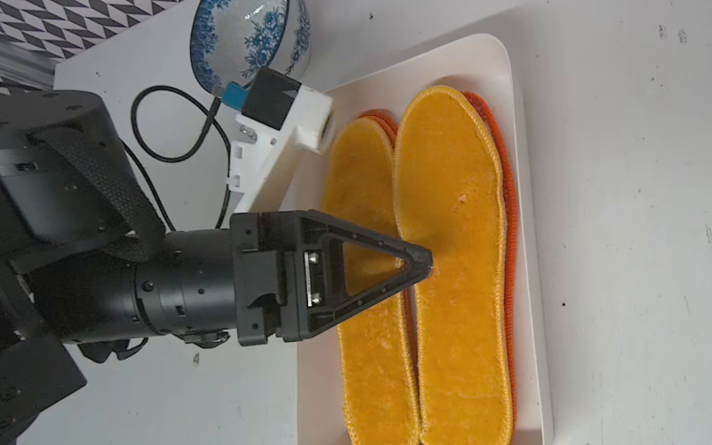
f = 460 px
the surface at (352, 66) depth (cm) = 42.3
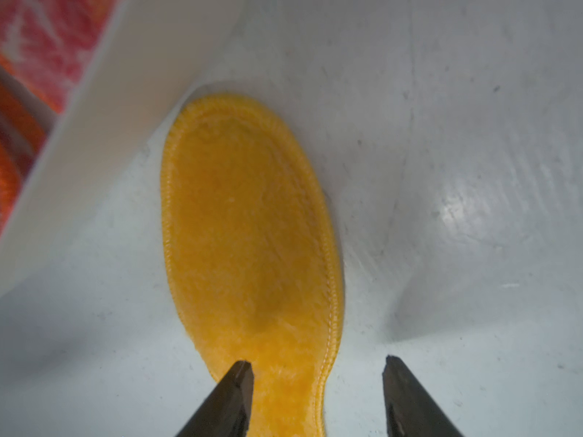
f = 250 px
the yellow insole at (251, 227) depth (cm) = 9.0
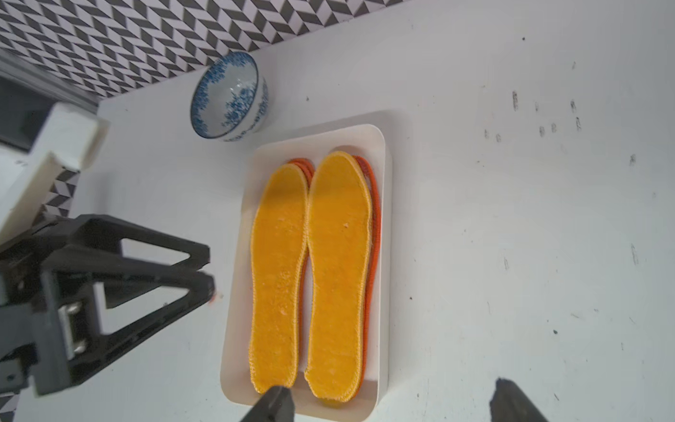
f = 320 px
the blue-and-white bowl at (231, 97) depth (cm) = 48.3
